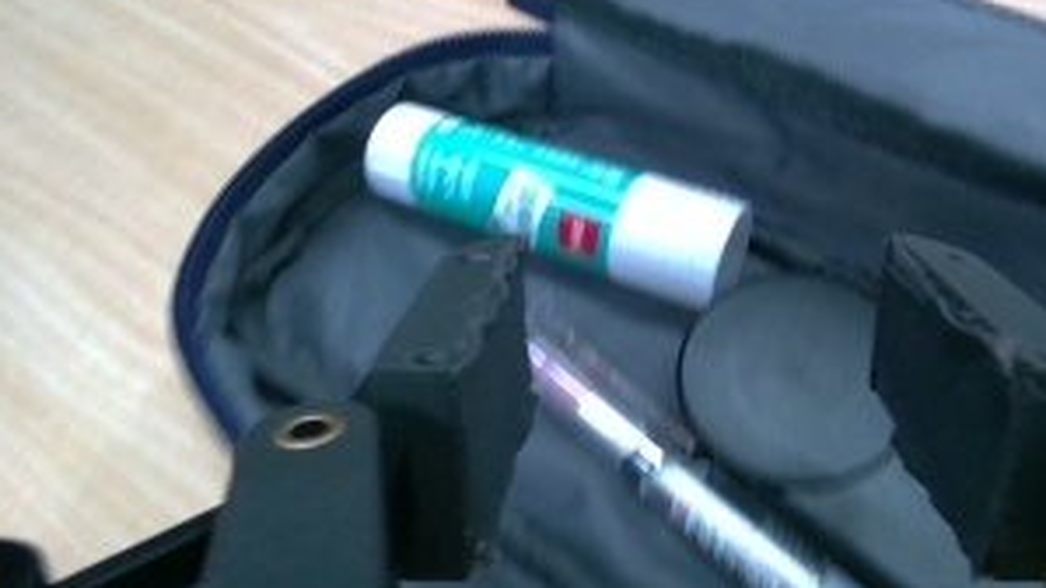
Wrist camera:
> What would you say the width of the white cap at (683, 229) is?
About 30 millimeters.
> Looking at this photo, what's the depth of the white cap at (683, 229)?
About 166 millimeters.
